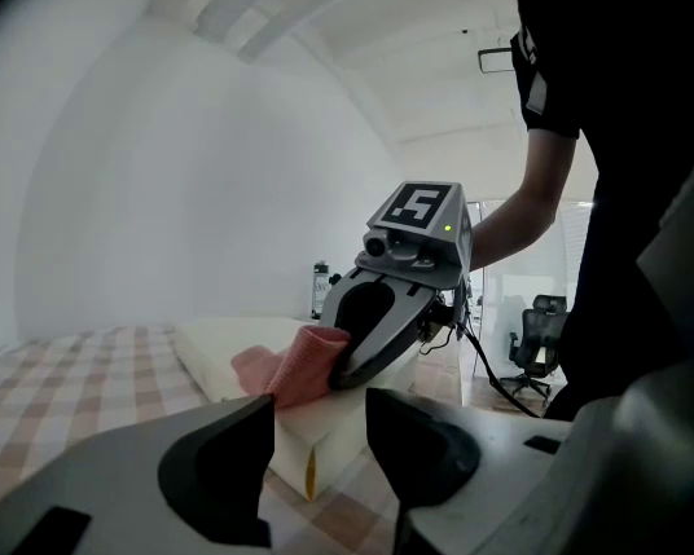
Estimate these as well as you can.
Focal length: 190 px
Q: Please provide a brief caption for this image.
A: Hand-held gripper grasping a pink cloth
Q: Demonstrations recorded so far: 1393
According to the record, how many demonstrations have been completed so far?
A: A total of 1393 demonstrations have been recorded so far.
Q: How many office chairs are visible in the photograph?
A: One office chair
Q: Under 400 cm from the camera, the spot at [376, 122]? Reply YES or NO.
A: YES
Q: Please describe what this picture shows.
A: A person dressed in black operates a hand-held gripper that is grasping a pink cloth over a pale, block-like object on a checkered surface, viewed from between the jaws of another gripper.
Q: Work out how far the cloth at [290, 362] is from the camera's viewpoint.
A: 9.8 cm
